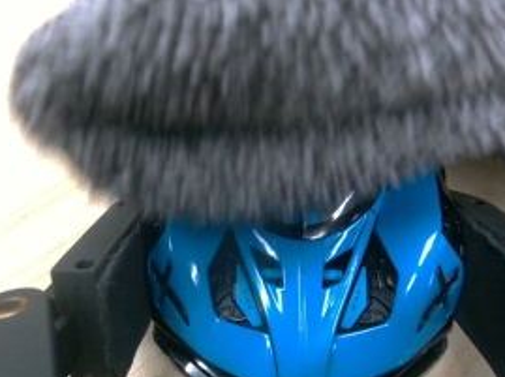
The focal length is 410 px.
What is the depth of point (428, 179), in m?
0.079
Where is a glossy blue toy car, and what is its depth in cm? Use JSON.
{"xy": [303, 306], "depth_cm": 7.3}
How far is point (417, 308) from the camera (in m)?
0.073
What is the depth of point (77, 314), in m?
0.063
